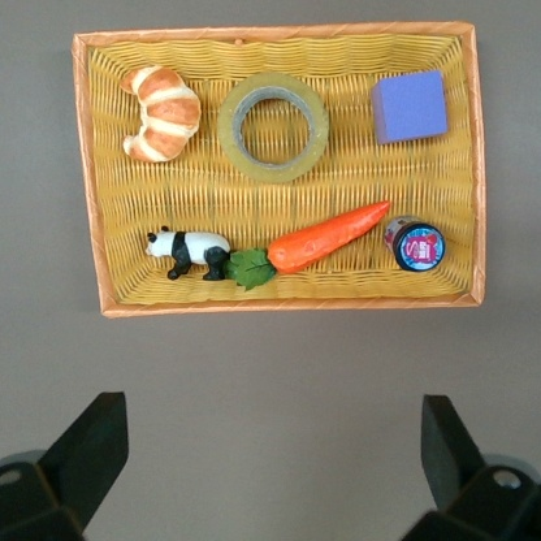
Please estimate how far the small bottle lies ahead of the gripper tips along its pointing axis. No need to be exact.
0.32 metres
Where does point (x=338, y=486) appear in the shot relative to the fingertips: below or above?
Below
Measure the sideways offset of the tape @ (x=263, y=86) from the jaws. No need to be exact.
Left: 0.03 metres
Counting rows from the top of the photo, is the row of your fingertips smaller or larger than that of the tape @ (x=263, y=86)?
Larger
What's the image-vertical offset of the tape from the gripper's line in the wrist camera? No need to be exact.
Up: 0.18 metres
